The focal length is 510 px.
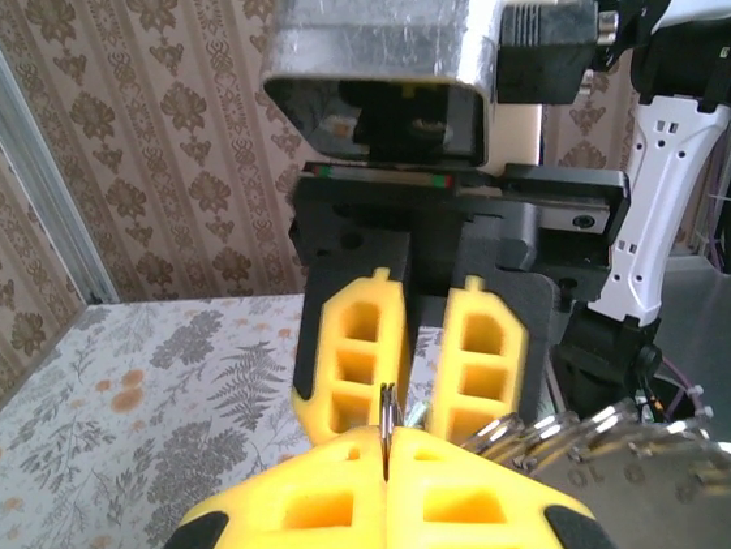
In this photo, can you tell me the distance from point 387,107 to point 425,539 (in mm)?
78

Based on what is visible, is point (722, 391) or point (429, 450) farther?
point (722, 391)

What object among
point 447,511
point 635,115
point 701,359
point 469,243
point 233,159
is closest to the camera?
point 447,511

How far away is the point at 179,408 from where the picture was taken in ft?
2.110

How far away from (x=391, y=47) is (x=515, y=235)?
6.2 centimetres

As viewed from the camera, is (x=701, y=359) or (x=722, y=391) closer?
(x=722, y=391)

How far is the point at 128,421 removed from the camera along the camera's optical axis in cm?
63.5

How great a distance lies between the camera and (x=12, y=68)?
712 mm

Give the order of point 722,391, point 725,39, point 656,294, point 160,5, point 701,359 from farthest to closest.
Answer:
point 160,5 > point 701,359 > point 722,391 > point 656,294 > point 725,39

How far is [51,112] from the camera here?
2.442 feet

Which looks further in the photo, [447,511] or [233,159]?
[233,159]

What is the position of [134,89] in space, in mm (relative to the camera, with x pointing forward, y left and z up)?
(715, 326, 262)

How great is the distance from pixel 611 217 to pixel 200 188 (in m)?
0.743

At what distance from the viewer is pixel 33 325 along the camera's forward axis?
31.14 inches

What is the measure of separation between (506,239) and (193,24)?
67.2cm

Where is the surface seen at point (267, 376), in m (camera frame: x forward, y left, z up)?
(0.674, 0.129, -0.134)

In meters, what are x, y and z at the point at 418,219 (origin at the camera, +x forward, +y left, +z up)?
(0.141, -0.015, 0.015)

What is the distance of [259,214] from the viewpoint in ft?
2.673

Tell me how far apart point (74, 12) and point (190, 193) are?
0.916 feet

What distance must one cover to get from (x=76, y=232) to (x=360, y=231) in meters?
0.857

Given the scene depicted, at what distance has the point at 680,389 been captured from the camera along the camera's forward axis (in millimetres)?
564

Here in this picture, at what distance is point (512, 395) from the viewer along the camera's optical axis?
0.394 ft

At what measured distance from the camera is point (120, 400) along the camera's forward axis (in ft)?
2.189
